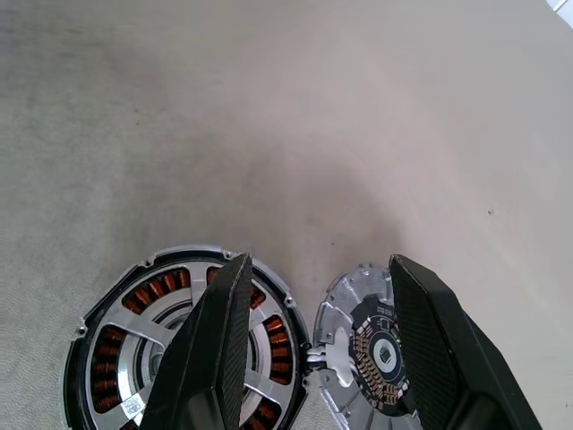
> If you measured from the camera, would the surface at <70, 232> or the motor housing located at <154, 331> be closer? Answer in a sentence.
Between the surface at <70, 232> and the motor housing located at <154, 331>, the one that comes first in depth is the motor housing located at <154, 331>.
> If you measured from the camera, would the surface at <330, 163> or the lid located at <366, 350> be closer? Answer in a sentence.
Between the surface at <330, 163> and the lid located at <366, 350>, the one that comes first in depth is the lid located at <366, 350>.
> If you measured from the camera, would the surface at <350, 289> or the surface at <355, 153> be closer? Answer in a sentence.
Between the surface at <350, 289> and the surface at <355, 153>, the one that comes first in depth is the surface at <350, 289>.
